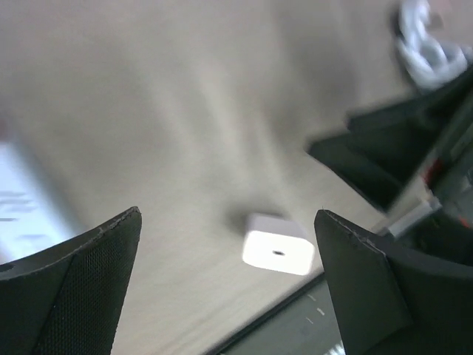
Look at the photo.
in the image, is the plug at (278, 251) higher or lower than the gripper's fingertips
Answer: lower
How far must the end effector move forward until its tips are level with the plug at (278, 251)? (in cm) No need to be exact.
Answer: 3cm
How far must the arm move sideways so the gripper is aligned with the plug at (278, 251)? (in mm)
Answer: 40mm to the right
